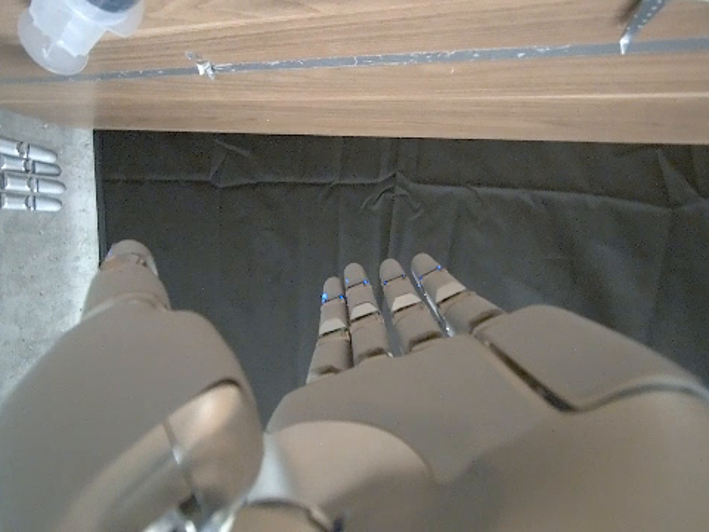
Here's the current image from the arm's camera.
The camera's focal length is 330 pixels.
### How much distance separates the camera from the point at [576, 90]? Reply in plain English.
It's roughly 37cm from the lens.

### How far off is the point at [418, 183] from whoever took this picture? Reply in plain English.
Roughly 60cm from the viewpoint.

### need distance the point at [211, 305] to the point at [418, 183]
Reply in plain English.
Roughly 52cm.

### how far away is the point at [34, 249] from the camera in this shot
Reply in plain English.
Depth: 74cm.

